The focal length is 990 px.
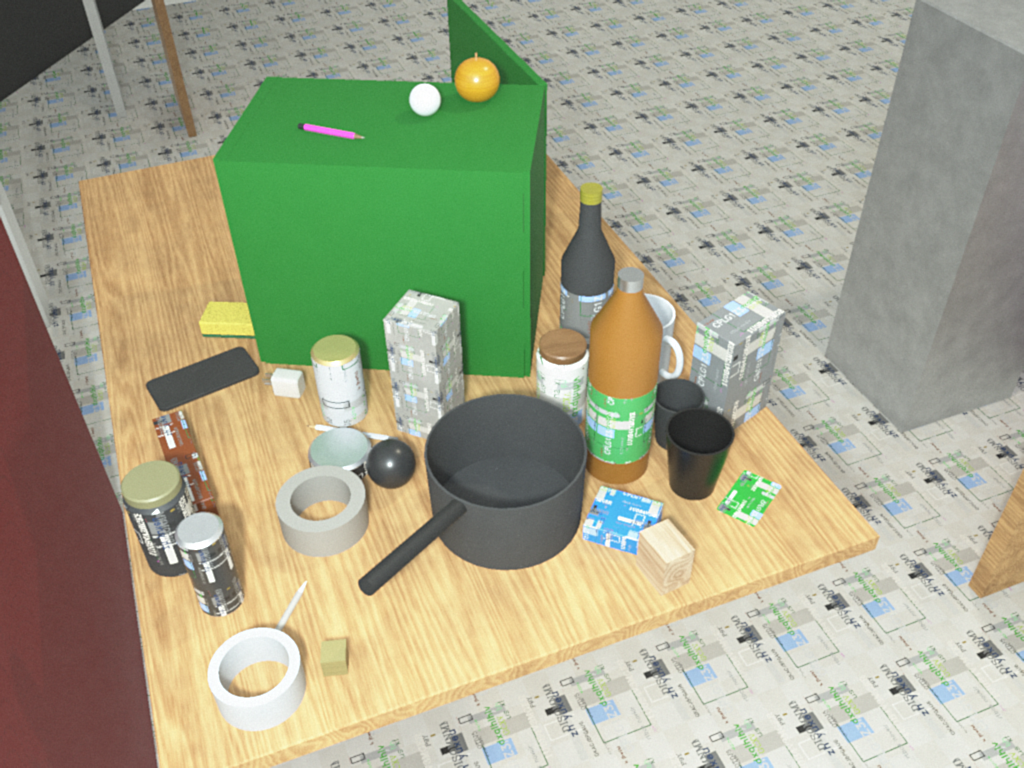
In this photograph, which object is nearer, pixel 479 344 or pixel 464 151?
pixel 464 151

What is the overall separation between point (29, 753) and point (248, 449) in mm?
453

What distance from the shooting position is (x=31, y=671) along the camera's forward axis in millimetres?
1273

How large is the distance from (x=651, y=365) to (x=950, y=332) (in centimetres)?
158.6

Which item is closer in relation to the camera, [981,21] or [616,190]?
[981,21]

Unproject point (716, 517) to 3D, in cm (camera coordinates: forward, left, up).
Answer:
(128.3, -26.4, -17.2)

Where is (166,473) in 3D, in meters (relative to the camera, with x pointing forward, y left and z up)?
(1.160, 0.403, -0.104)

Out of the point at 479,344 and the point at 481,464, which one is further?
the point at 479,344

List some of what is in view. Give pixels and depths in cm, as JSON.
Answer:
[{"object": "cup", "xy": [699, 438], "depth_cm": 131.7}, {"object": "ball", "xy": [425, 99], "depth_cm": 134.9}]

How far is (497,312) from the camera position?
1413 mm

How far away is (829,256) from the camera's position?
332.7cm

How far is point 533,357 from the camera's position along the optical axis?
1526 mm

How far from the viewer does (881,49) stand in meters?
4.559

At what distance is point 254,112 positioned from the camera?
54.90 inches

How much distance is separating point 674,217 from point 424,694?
2681 millimetres

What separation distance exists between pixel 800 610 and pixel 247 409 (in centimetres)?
141.6

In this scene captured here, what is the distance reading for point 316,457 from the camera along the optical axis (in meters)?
1.324

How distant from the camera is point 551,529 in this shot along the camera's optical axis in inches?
47.06
